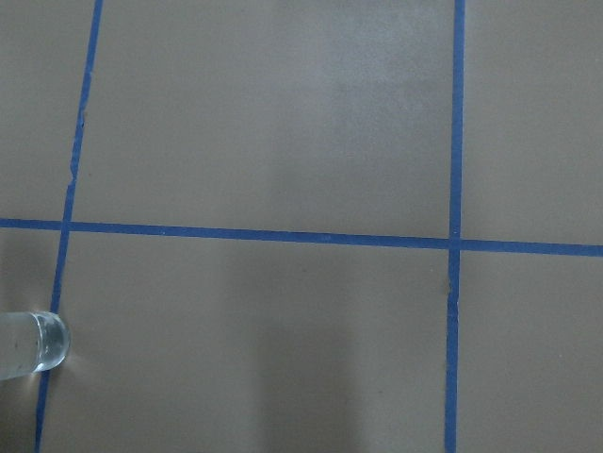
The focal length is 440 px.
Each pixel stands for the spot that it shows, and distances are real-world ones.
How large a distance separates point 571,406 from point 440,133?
0.888 ft

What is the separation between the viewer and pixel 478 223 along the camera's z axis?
1.344 feet

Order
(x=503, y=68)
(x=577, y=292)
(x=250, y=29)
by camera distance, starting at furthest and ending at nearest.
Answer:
(x=250, y=29)
(x=503, y=68)
(x=577, y=292)

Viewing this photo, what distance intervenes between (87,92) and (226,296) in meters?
0.280

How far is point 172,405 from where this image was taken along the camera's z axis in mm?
426

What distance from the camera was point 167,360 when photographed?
43.3 cm

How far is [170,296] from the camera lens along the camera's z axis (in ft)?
1.448

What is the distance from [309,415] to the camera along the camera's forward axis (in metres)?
0.407

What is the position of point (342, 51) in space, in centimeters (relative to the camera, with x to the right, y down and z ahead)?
(4.1, -18.0, 45.2)

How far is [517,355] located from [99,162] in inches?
18.12

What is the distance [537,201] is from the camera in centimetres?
40.5

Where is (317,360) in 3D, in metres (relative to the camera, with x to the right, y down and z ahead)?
(0.014, 0.129, 0.413)

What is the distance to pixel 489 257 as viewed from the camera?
1.326 ft

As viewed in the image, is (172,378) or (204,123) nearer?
(172,378)

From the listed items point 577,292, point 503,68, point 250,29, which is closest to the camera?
point 577,292

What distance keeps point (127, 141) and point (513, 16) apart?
1.372ft

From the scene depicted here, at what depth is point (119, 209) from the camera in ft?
1.518

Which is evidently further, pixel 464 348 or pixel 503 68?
pixel 503 68

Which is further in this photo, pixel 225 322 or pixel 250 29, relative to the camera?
pixel 250 29

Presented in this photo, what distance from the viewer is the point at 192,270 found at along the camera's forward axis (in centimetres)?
44.2

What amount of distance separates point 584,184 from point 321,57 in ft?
0.925

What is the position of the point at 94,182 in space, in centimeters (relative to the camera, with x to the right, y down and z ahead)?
(-22.5, -4.6, 47.1)

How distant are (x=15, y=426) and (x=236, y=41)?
18.25 inches
